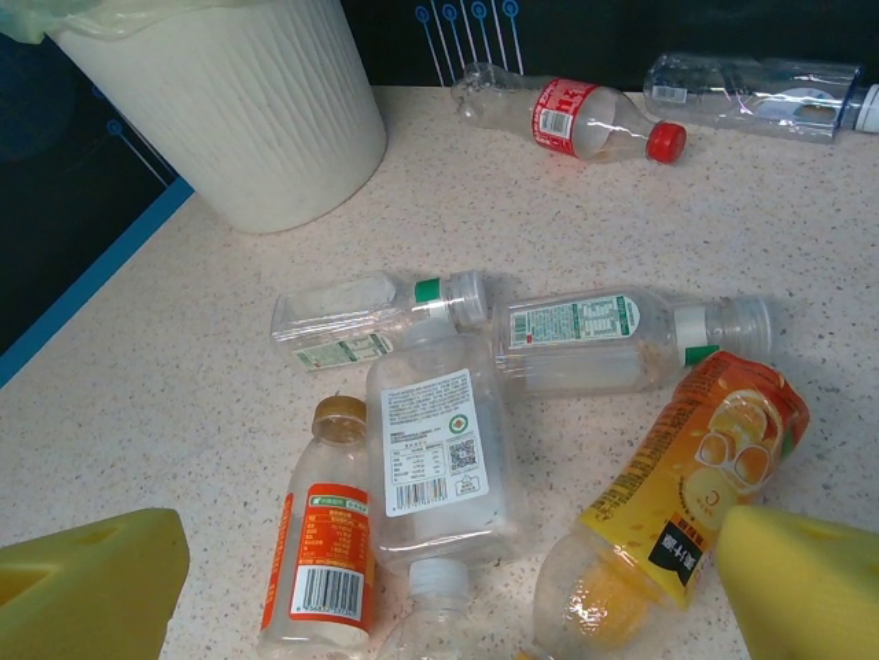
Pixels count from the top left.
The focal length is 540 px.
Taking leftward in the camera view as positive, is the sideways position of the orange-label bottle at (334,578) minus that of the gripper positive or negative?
positive
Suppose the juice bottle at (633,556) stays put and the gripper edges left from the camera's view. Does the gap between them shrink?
no
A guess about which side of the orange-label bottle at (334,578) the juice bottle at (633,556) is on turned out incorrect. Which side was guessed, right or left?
left
